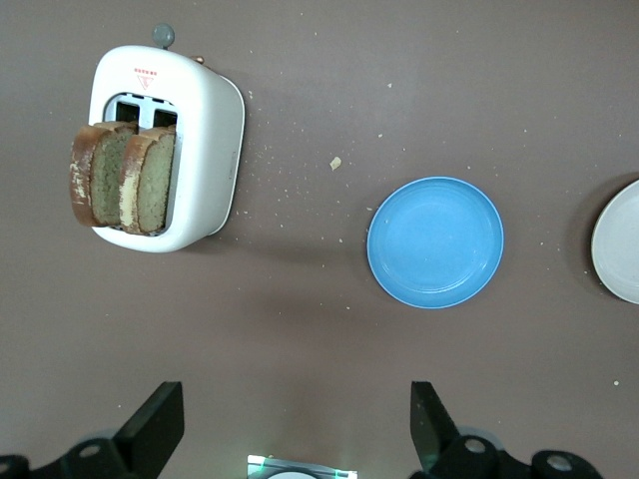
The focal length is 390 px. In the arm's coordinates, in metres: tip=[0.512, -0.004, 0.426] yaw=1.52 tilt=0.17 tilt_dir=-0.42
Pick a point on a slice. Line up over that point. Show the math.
Slice: at (98, 147)
Where the gripper would land: (332, 215)
Gap right in the picture ≈ -0.211 m
Gap up in the picture ≈ 0.105 m
Picture right, in the arm's axes = (cos(yaw), sin(yaw)) = (cos(1.52), sin(1.52)) = (0.051, 0.999)
Picture up, in the arm's axes = (-sin(yaw), cos(yaw)) = (-0.999, 0.051)
Move = gap right · picture right + gap up · picture up = -0.211 · (0.051, 0.999) + 0.105 · (-0.999, 0.051) = (-0.116, -0.205) m
New position = tip + move = (0.512, -0.004) + (-0.116, -0.205) = (0.396, -0.209) m
Distance to move = √((-0.116)² + (-0.205)²) = 0.236 m
Lined up to begin with (within 0.02 m)? 0.236 ≥ 0.02, so no
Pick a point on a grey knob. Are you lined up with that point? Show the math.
Grey knob: at (163, 32)
Where the gripper would land: (332, 215)
Gap right in the picture ≈ -0.173 m
Gap up in the picture ≈ 0.224 m
Picture right, in the arm's axes = (cos(yaw), sin(yaw)) = (cos(1.52), sin(1.52)) = (0.051, 0.999)
Picture up, in the arm's axes = (-sin(yaw), cos(yaw)) = (-0.999, 0.051)
Move = gap right · picture right + gap up · picture up = -0.173 · (0.051, 0.999) + 0.224 · (-0.999, 0.051) = (-0.233, -0.161) m
New position = tip + move = (0.512, -0.004) + (-0.233, -0.161) = (0.279, -0.165) m
Distance to move = √((-0.233)² + (-0.161)²) = 0.283 m
Lined up (within 0.02 m)? 0.283 ≥ 0.02, so no
